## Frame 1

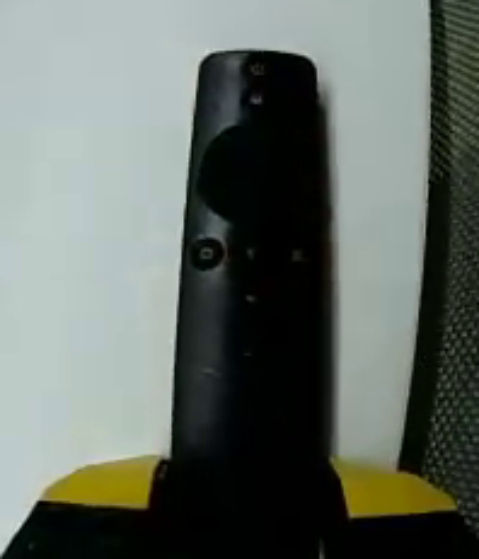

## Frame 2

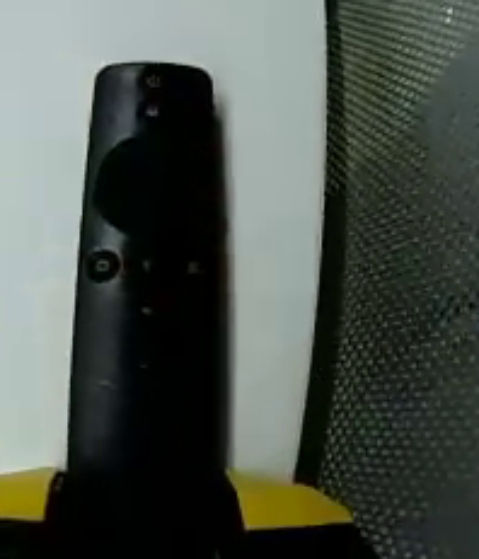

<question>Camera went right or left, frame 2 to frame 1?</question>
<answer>left</answer>
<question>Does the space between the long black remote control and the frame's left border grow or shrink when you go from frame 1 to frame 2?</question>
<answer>shrink</answer>
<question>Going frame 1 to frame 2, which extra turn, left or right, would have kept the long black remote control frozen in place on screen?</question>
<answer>left</answer>
